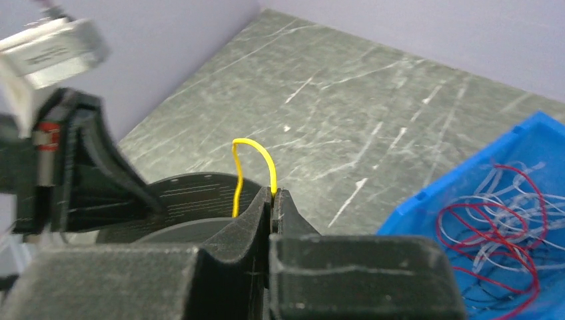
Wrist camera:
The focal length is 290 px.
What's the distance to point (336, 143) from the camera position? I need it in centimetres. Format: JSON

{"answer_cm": 50.8}

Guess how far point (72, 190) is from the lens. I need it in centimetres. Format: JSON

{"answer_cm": 21.0}

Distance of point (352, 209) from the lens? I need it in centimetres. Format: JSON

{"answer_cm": 44.2}

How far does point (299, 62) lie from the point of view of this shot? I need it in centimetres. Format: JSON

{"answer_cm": 63.7}

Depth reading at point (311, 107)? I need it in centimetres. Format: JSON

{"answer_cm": 56.4}

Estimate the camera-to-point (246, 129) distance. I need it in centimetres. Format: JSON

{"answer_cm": 58.0}

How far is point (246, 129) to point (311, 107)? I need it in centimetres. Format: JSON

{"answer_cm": 13.6}

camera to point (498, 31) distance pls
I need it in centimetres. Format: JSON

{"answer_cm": 43.2}

